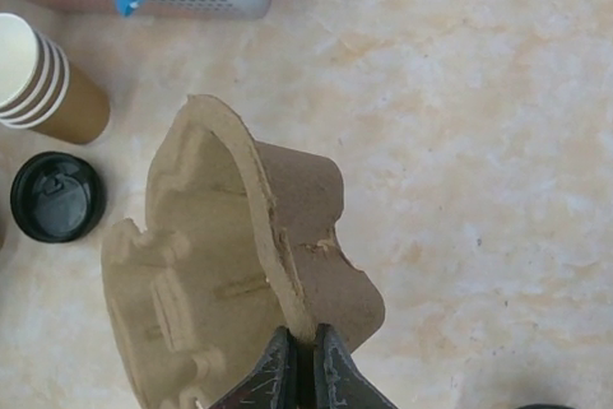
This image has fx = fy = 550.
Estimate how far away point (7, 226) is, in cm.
59.9
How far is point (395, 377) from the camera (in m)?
0.47
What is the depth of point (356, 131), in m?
0.52
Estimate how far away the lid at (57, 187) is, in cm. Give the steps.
Real span: about 9.0 cm
Endpoints: (57, 153), (57, 242)
Span in pixels = 242 - 153 = 89 px
Depth = focal length * real span / span in pixels = 550 * 9.0 / 89 = 55.6 cm
